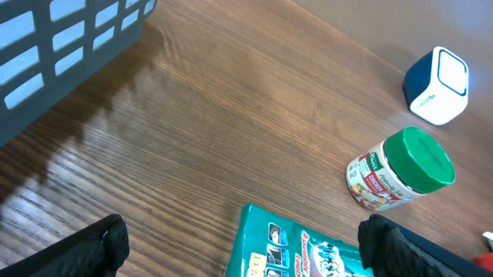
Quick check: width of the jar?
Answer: About 2.5 inches across.
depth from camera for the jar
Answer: Roughly 9.3 inches from the viewpoint.
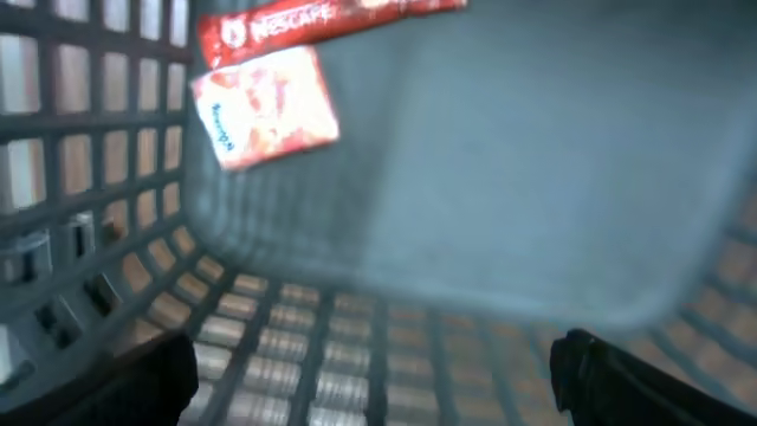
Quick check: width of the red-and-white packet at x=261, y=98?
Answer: About 2.9 inches across.
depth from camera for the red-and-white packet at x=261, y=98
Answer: Roughly 8.5 inches from the viewpoint.
